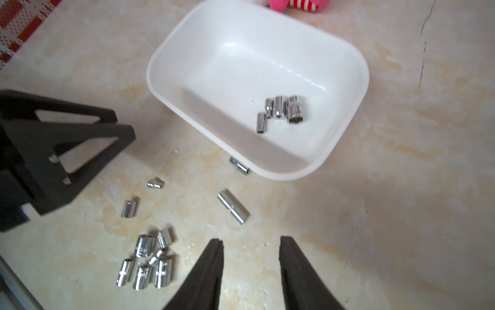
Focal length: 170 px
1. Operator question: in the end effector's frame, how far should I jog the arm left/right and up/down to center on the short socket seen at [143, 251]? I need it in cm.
left by 12.9 cm; down by 10.6 cm
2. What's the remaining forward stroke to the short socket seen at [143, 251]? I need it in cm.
7.5 cm
